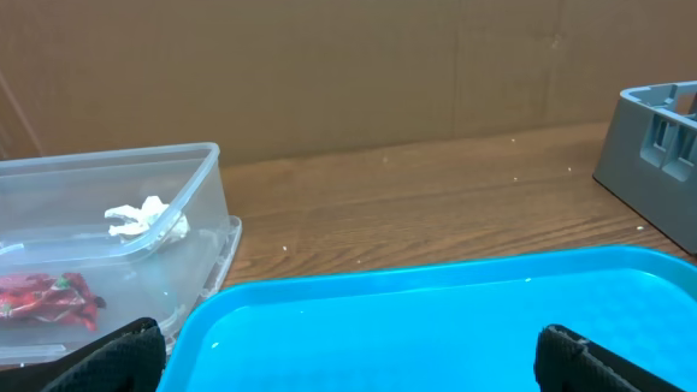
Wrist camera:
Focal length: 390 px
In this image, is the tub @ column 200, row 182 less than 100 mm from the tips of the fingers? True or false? false
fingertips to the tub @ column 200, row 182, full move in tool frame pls left: 127 mm; down: 57 mm; forward: 231 mm
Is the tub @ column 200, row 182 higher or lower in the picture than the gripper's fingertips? higher
